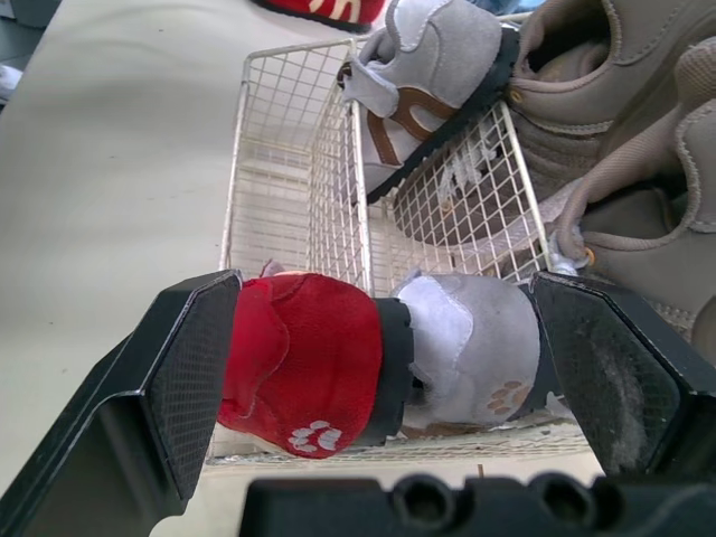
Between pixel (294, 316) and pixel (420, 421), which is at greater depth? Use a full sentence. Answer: Comparing pixel (294, 316) with pixel (420, 421), the object at greater depth is pixel (420, 421).
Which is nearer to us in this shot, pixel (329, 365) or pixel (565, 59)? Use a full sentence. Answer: The nearer to the camera, of pixel (329, 365) and pixel (565, 59), is pixel (329, 365).
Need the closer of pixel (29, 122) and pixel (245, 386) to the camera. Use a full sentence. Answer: Of pixel (29, 122) and pixel (245, 386), the shallower in depth is pixel (245, 386).
